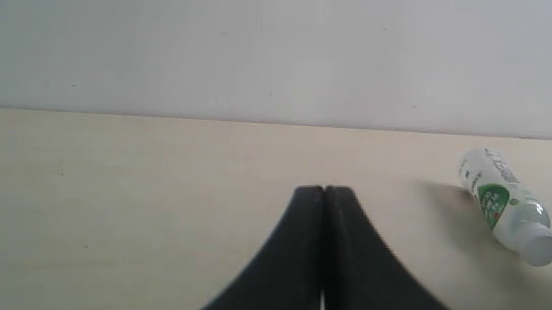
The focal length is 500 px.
Planning a pinch grasp on the white-green labelled bottle: how wide is it (m)? No need to be exact.
0.06 m
From this vantage point, how far off is the white-green labelled bottle (m)? No need to be exact.
0.54 m
